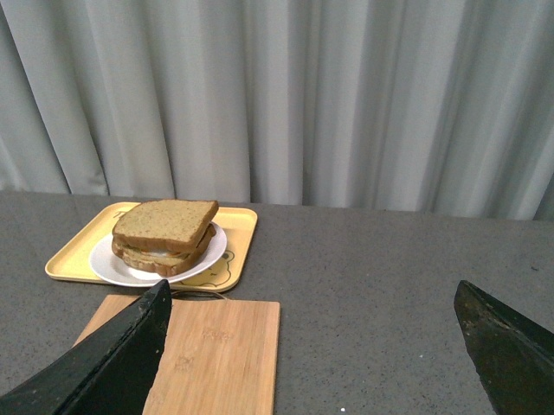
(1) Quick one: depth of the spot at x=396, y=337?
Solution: approximately 42.9 cm
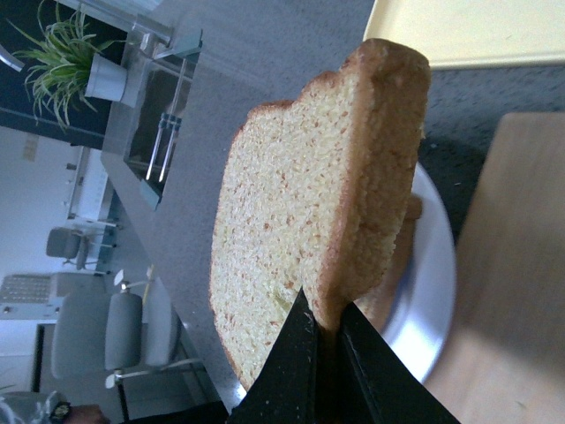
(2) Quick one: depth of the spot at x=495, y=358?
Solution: approximately 16.5 cm
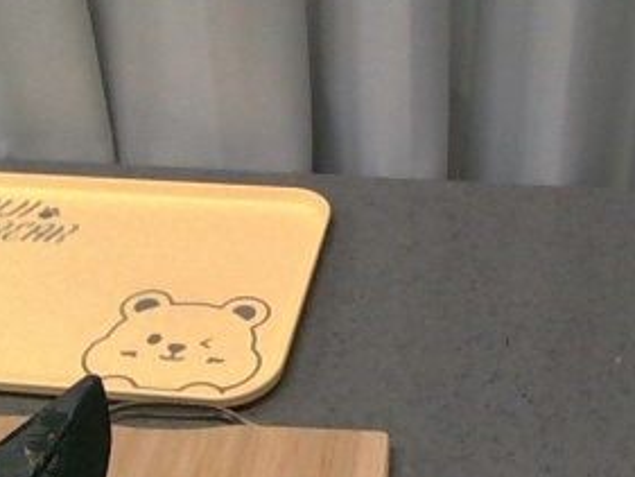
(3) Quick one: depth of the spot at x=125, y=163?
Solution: approximately 77.1 cm
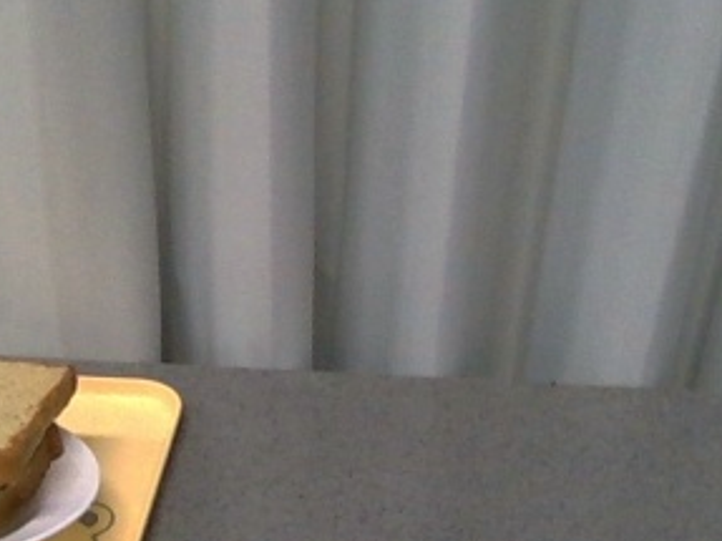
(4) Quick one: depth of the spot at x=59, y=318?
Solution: approximately 69.9 cm
